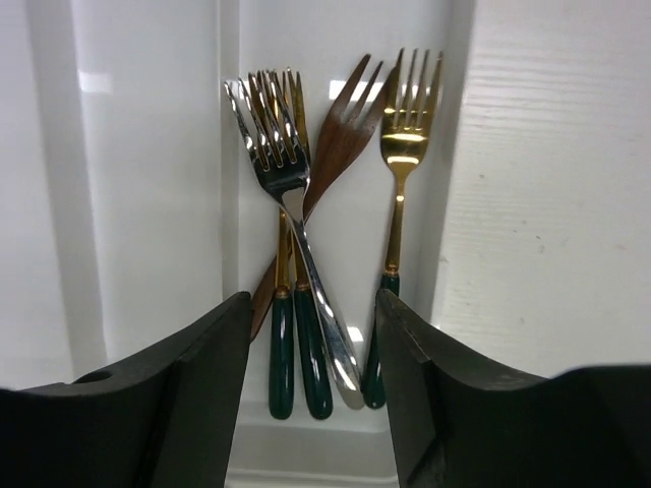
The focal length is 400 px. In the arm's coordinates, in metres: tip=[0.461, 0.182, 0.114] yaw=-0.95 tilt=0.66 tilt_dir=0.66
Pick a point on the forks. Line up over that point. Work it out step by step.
Forks: pixel (302, 238)
Where the gripper would land: (321, 255)
Offset right in the picture ≈ -0.009 m
Offset up in the picture ≈ 0.011 m
Picture right, in the arm's axes = (cos(yaw), sin(yaw)) = (cos(-0.95), sin(-0.95)) = (0.582, -0.813)
Picture up, in the arm's axes = (-sin(yaw), cos(yaw)) = (0.813, 0.582)
Move = offset right × picture right + offset up × picture up = -0.009 × (0.582, -0.813) + 0.011 × (0.813, 0.582) = (0.004, 0.014) m
New position = tip + move = (0.461, 0.182) + (0.004, 0.014) = (0.465, 0.196) m
Length of the move = √(0.004² + 0.014²) = 0.015 m
Lined up to begin with (within 0.02 m)? 0.015 < 0.02, so yes
